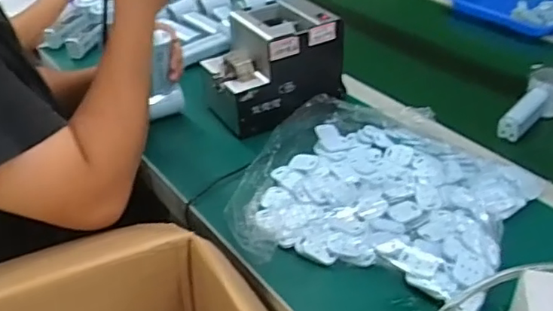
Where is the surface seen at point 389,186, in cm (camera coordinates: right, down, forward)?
(14.5, 4.0, 74.1)

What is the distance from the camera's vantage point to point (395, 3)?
148.6 centimetres

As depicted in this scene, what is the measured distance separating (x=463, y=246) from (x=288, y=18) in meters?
0.440

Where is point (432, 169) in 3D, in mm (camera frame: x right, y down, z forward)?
(202, 18, 748)

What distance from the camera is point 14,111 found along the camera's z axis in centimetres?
52.6

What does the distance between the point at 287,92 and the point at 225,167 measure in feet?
0.492

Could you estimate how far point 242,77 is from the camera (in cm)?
84.0

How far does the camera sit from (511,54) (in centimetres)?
125.5

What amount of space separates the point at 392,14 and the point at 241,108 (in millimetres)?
814

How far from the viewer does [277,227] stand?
676mm

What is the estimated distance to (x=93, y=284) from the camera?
1.701 ft

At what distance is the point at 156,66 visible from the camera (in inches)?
32.10

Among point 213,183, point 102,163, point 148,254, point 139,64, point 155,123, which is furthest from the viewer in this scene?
point 155,123

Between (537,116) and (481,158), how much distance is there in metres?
0.162

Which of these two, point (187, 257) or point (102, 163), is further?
point (102, 163)

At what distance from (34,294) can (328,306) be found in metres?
0.300

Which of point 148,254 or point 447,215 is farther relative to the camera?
point 447,215

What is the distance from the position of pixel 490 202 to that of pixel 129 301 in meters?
0.421

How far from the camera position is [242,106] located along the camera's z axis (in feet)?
2.701

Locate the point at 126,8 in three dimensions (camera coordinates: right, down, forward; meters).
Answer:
(-0.166, -0.163, 0.636)

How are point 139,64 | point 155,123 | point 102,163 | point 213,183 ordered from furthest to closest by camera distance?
point 155,123
point 213,183
point 139,64
point 102,163

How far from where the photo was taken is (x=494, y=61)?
1.296 metres

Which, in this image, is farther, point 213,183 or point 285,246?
point 213,183
